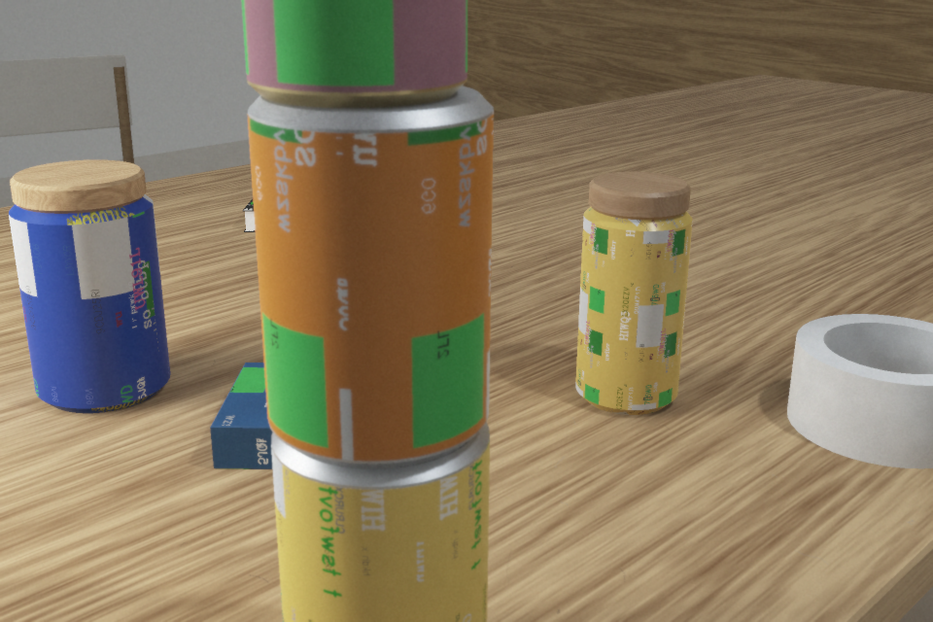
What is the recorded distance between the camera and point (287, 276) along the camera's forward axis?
1.001ft

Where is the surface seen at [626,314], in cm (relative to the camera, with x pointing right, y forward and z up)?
(8.9, 58.2, -0.2)

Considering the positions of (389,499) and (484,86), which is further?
(484,86)

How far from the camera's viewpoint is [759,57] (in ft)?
13.046

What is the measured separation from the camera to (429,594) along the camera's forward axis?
339 millimetres

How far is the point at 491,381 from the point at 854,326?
22.1cm

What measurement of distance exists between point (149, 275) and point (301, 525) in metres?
0.309

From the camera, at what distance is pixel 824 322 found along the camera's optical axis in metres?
0.619

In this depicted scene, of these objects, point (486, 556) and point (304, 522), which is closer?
point (304, 522)

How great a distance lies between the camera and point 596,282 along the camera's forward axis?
0.587m

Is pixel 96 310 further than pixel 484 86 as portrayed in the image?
No

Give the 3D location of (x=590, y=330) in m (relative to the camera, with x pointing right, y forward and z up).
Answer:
(0.071, 0.600, -0.011)

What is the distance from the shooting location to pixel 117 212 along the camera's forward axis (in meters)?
0.575

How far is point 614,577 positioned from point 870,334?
0.262m

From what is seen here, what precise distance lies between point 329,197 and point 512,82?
5330mm

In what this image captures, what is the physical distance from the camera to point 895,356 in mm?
622

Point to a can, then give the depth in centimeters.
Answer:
(374, 276), 29.6 centimeters

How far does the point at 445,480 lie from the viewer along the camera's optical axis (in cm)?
32.8
